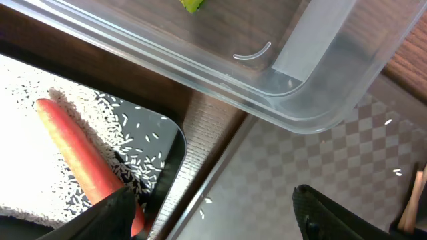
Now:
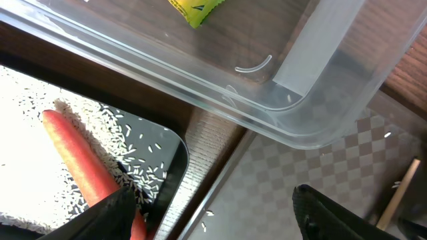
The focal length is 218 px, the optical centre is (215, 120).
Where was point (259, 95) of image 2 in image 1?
[258, 81]
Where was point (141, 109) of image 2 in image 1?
[138, 98]
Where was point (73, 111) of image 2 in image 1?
[68, 100]
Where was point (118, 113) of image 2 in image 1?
[114, 101]
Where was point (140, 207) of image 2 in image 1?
[138, 196]
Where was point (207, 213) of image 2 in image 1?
[205, 200]
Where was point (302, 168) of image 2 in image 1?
[302, 155]
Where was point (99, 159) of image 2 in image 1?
[96, 148]
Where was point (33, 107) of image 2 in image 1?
[27, 96]
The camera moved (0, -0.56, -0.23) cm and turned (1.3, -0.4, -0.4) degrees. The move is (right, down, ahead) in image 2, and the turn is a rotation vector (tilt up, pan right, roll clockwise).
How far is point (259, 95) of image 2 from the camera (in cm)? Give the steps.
In image 1: (258, 81)
Lens distortion: small
Corrected for the turn = (258, 81) rotated by (-1.3, 0.4, 0.4) degrees = (260, 86)
Disparity in y = 86 - 95 = -9 px, too small to triangulate
Depth by eye ≈ 18.5 cm
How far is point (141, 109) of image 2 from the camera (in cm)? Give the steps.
In image 1: (138, 98)
Lens distortion: small
Corrected for the turn = (138, 98) rotated by (-1.3, 0.4, 0.4) degrees = (140, 103)
Disparity in y = 103 - 109 = -6 px, too small to triangulate
Depth by eye ≈ 18.5 cm
